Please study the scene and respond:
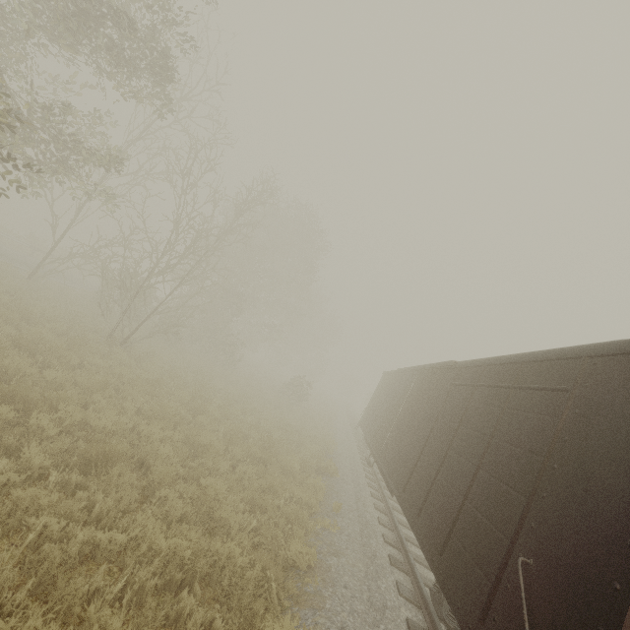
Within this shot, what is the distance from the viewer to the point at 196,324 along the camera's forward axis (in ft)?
73.0

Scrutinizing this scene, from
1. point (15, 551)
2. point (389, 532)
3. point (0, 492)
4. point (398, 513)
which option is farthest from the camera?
point (398, 513)

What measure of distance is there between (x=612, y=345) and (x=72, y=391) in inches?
405

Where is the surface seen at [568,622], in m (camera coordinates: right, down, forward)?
(2.08, 2.52, 2.58)

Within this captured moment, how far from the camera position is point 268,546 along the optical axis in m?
5.90

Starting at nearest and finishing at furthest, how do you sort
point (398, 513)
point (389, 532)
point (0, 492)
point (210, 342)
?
point (0, 492) < point (389, 532) < point (398, 513) < point (210, 342)

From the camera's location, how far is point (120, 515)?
4.69 metres

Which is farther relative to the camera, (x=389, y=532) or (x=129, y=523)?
(x=389, y=532)

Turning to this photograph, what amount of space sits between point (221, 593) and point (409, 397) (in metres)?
7.99

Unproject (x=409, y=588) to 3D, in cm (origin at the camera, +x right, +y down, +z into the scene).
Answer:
(191, 548, 632)

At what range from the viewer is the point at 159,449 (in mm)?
6742

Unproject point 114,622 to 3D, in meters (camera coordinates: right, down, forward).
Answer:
(-1.94, 2.98, 3.05)

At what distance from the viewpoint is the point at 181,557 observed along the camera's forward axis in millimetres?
4355

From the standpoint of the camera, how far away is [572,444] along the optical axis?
3.43 metres

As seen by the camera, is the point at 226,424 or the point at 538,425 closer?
the point at 538,425

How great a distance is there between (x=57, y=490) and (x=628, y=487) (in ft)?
23.8

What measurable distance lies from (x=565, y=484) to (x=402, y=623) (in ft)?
12.9

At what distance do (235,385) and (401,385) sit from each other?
10114 mm

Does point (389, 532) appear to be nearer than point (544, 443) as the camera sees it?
No

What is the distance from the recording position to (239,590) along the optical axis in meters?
4.68

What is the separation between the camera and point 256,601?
441cm
